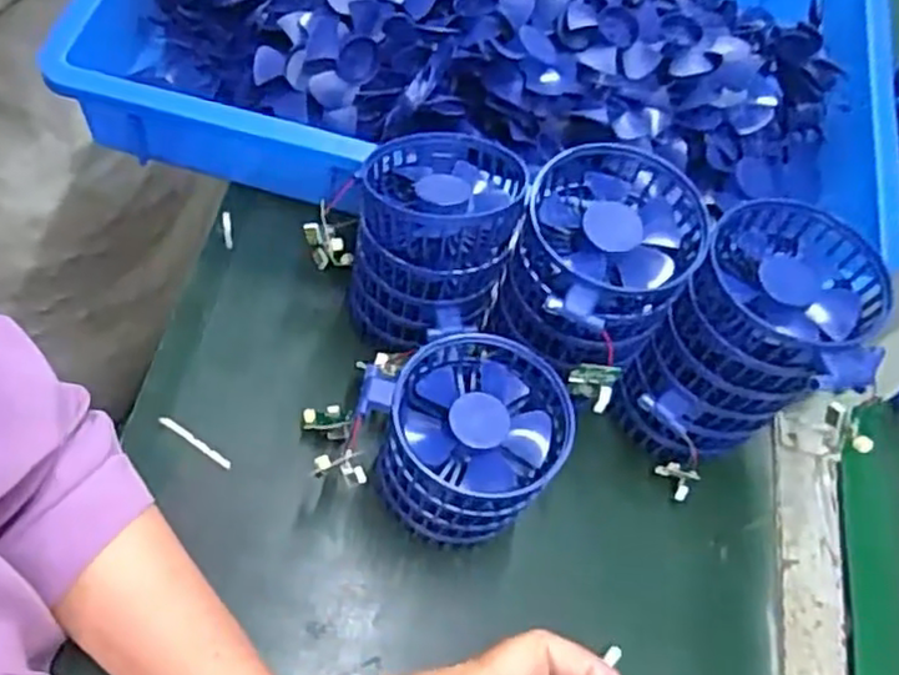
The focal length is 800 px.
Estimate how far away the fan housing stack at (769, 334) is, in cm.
45.7
